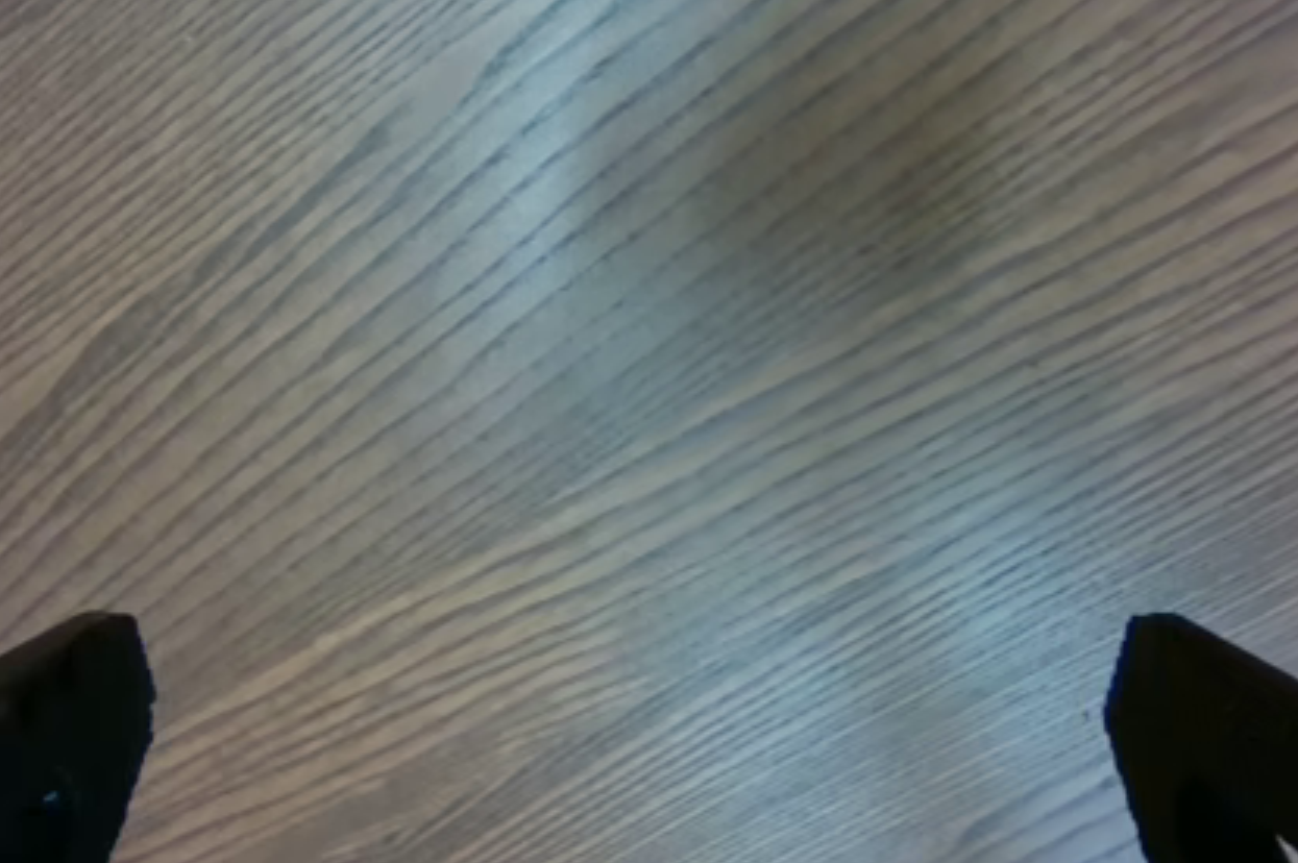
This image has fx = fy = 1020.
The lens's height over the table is 27.9 cm.
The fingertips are 19.7 cm off the table.
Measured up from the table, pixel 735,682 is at 0.0 cm.
